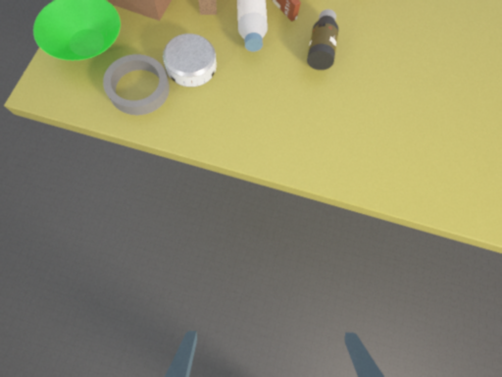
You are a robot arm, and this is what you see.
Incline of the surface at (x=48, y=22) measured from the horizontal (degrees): 44°
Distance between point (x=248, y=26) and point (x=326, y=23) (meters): 0.134 meters
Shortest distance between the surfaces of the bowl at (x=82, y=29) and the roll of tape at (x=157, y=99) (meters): 0.020 meters
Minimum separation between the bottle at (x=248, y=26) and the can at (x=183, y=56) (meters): 0.053 meters
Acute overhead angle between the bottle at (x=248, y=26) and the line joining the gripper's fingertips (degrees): 87°
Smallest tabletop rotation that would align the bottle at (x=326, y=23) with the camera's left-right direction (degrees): 78°
